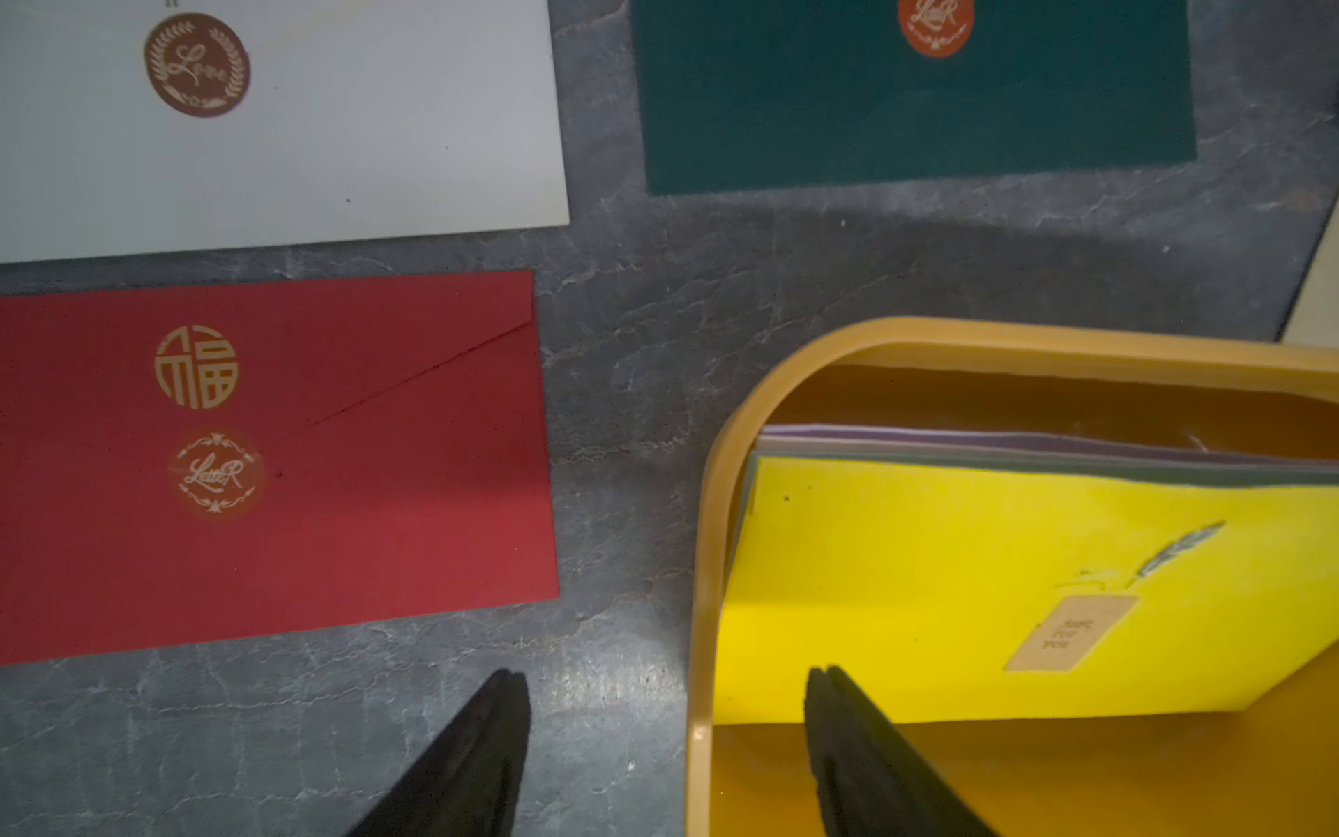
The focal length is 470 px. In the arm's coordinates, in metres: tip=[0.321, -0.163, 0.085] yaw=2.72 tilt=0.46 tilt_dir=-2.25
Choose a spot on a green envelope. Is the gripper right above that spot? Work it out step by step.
Green envelope: pixel (912, 109)
Spot straight below the gripper: (638, 562)
Error right in the image ≈ 0.102 m
Error up in the image ≈ 0.156 m
Image right, in the arm's axes = (cos(yaw), sin(yaw)) = (cos(2.72), sin(2.72)) = (-0.912, 0.409)
Image up, in the arm's axes = (-sin(yaw), cos(yaw)) = (-0.409, -0.912)
Move = error right × image right + error up × image up = 0.102 × (-0.912, 0.409) + 0.156 × (-0.409, -0.912) = (-0.157, -0.101) m
New position = tip + move = (0.321, -0.163) + (-0.157, -0.101) = (0.164, -0.264) m
Length of the move = √((-0.157)² + (-0.101)²) = 0.187 m
Lined up (within 0.02 m)? 0.187 ≥ 0.02, so no
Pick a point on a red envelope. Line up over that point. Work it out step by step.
Red envelope: pixel (347, 493)
Spot straight below the gripper: (638, 562)
Error right in the image ≈ -0.100 m
Error up in the image ≈ 0.027 m
Image right, in the arm's axes = (cos(yaw), sin(yaw)) = (cos(2.72), sin(2.72)) = (-0.912, 0.409)
Image up, in the arm's axes = (-sin(yaw), cos(yaw)) = (-0.409, -0.912)
Move = error right × image right + error up × image up = -0.100 × (-0.912, 0.409) + 0.027 × (-0.409, -0.912) = (0.080, -0.066) m
New position = tip + move = (0.321, -0.163) + (0.080, -0.066) = (0.401, -0.229) m
Length of the move = √(0.080² + (-0.066)²) = 0.104 m
Lined up before moving (within 0.02 m)? 0.104 ≥ 0.02, so no
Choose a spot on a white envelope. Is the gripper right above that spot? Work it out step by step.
White envelope: pixel (326, 144)
Spot straight below the gripper: (638, 562)
Error right in the image ≈ -0.102 m
Error up in the image ≈ 0.135 m
Image right, in the arm's axes = (cos(yaw), sin(yaw)) = (cos(2.72), sin(2.72)) = (-0.912, 0.409)
Image up, in the arm's axes = (-sin(yaw), cos(yaw)) = (-0.409, -0.912)
Move = error right × image right + error up × image up = -0.102 × (-0.912, 0.409) + 0.135 × (-0.409, -0.912) = (0.038, -0.165) m
New position = tip + move = (0.321, -0.163) + (0.038, -0.165) = (0.359, -0.328) m
Length of the move = √(0.038² + (-0.165)²) = 0.169 m
Lined up (within 0.02 m)? 0.169 ≥ 0.02, so no
